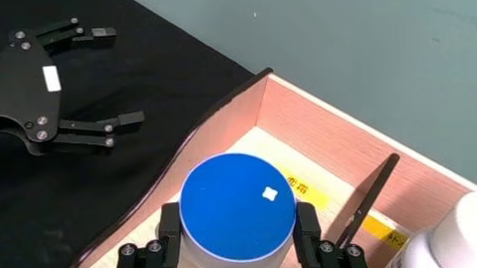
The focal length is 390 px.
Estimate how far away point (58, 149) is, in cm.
25.6
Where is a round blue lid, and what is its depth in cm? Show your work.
Position in the image: (236, 199)
Endpoints: (179, 207), (294, 207)
Span in pixels = 294 - 179 = 115 px
Physical span: about 4.5 cm
Distance = focal length * physical span / span in pixels = 390 * 4.5 / 115 = 15.3 cm
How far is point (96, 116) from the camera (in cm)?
43.6
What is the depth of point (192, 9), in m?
0.580
